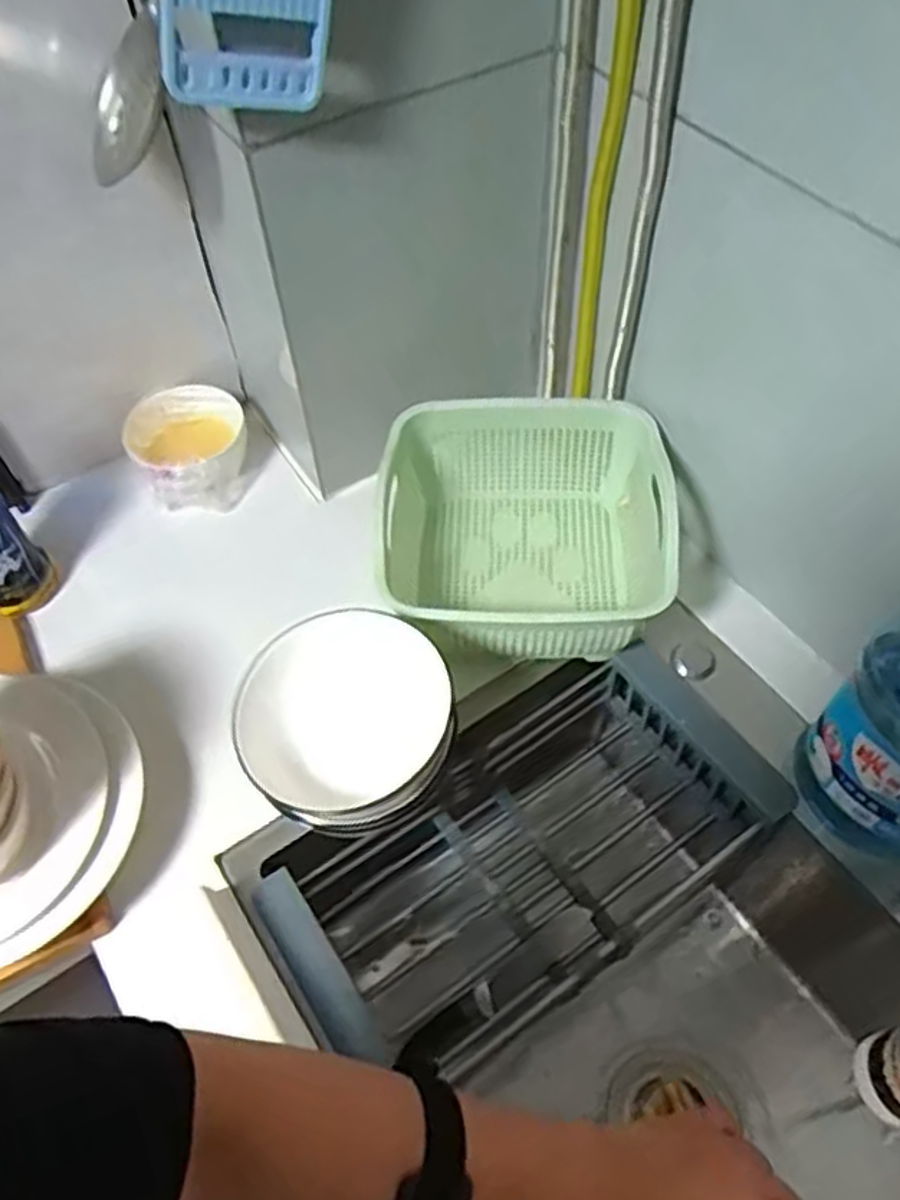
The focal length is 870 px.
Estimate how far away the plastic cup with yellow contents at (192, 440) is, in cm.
85.5
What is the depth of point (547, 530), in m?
0.70
